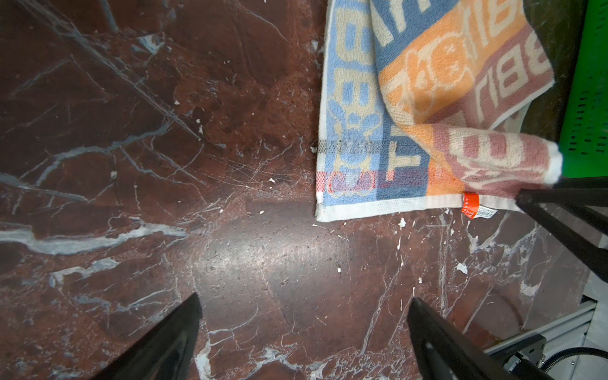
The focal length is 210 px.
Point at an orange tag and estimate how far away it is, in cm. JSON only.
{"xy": [471, 198], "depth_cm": 24.0}
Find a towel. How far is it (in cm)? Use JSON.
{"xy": [438, 70], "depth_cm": 18.8}
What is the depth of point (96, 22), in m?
0.120
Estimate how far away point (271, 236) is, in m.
0.181
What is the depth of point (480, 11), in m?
0.198
